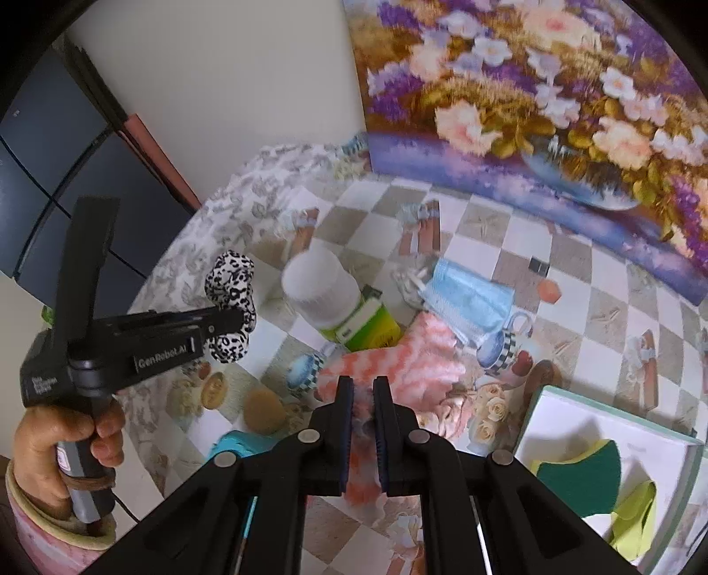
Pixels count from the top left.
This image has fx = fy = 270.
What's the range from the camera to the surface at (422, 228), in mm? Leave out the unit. 333
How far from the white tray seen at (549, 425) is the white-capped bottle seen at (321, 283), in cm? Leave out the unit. 24.5
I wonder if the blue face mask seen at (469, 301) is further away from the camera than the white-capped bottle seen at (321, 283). yep
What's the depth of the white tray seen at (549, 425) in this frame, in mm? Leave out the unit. 193
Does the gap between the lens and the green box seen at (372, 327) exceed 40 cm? nope
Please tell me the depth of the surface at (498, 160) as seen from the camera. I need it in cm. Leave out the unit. 27.5
